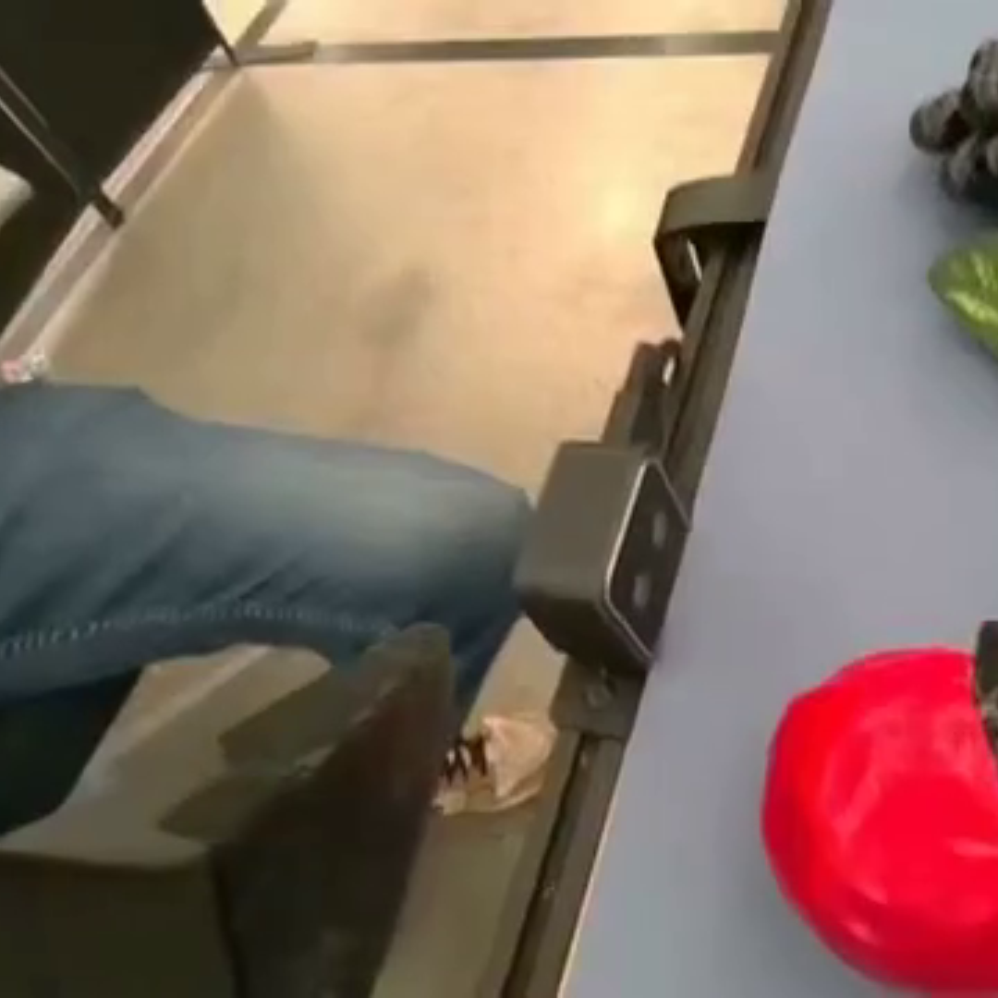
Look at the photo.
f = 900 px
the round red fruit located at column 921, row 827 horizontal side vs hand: right
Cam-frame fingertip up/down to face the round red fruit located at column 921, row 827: down
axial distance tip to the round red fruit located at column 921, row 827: 1.2 inches
